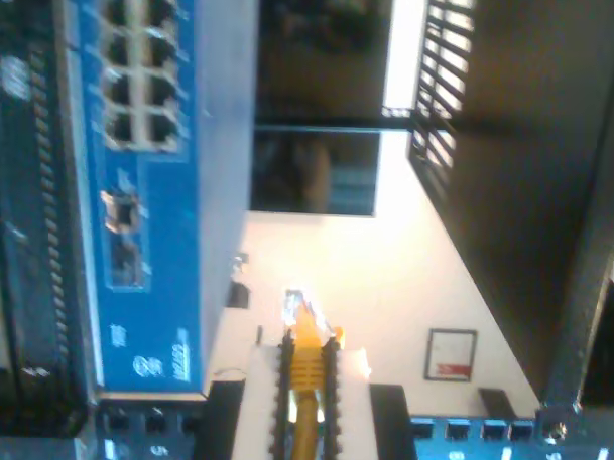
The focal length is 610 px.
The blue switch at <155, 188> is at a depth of 9.4 inches.
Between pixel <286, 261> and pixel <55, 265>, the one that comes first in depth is pixel <55, 265>.
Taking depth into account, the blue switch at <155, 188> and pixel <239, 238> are 7.0 inches apart.
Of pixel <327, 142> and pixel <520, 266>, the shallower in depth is pixel <520, 266>.
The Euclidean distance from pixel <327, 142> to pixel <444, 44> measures 91.8 inches.
